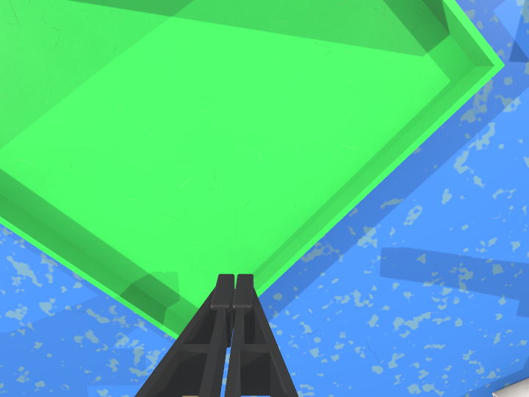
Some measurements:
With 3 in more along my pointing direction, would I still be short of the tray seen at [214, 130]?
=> No
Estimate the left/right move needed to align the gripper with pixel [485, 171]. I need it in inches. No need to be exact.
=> 4 in to the right
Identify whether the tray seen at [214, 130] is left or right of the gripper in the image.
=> Left
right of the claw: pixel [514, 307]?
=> Yes
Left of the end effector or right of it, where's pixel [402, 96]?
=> Right
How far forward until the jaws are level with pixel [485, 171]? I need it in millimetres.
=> 45 mm
